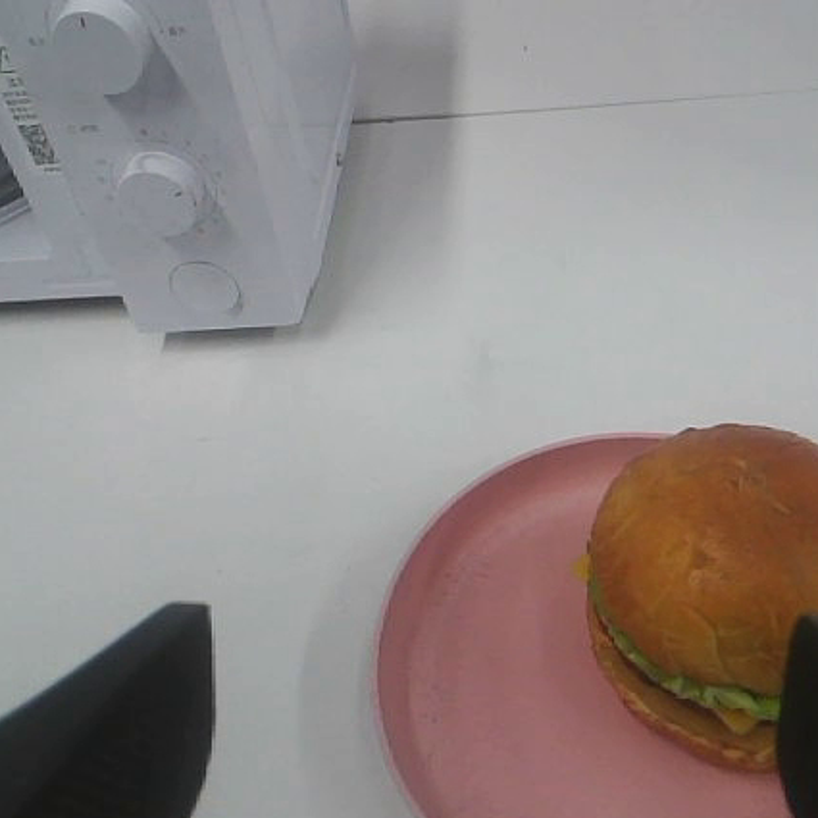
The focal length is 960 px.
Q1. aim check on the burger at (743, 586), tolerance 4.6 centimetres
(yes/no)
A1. No

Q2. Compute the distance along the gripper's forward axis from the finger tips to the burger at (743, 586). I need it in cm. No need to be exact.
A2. 16 centimetres

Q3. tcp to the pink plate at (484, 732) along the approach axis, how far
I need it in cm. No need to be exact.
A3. 20 centimetres

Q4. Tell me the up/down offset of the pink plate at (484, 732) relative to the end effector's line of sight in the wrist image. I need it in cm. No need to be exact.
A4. Down by 17 centimetres

